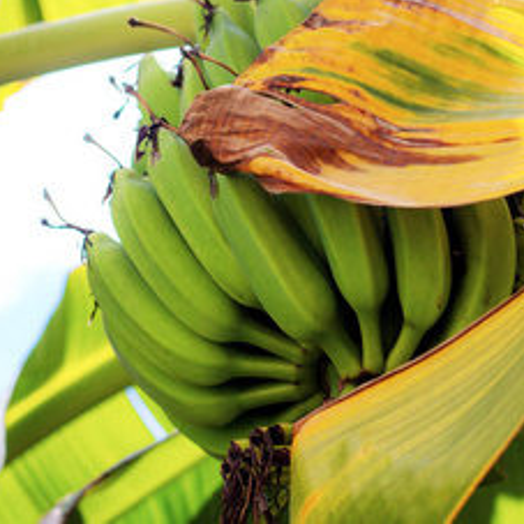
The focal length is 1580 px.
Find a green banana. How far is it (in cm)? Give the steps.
Position in the image: (167, 328)
Opposite edges: (86, 252), (301, 379)
Apparent span = √((301 − 86)² + (379 − 252)²) = 250 px
Physical span ≈ 15.4 cm
Distance = focal length × physical span ÷ apparent span = 1580 × 15.4 ÷ 250 = 97.3 cm
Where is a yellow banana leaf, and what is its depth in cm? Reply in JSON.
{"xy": [453, 77], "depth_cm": 87.2}
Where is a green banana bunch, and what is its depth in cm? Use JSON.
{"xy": [294, 259], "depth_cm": 90.5}
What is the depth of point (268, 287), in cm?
90.2
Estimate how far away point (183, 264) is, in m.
0.964
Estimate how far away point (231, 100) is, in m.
0.862
